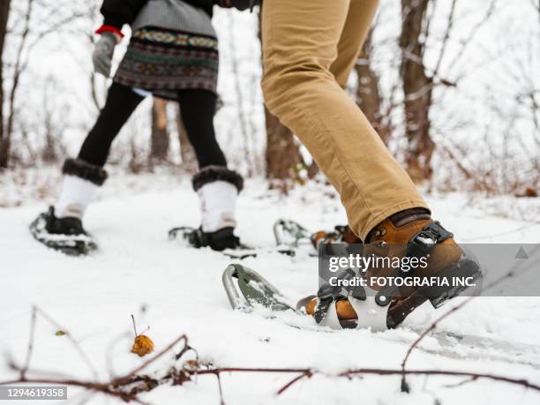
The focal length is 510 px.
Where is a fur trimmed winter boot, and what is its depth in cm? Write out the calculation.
Position in the image: (71, 209)
Edges: (56, 249), (87, 162)
Size in pixels = sqrt((87 - 56)^2 + (249 - 162)^2) = 92 px
True size: about 29.7 cm
Distance from the camera = focal length * true size / size in pixels = 510 * 29.7 / 92 = 164.6 cm
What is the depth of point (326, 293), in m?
1.028
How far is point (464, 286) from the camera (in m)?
0.954
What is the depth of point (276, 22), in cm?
114.1
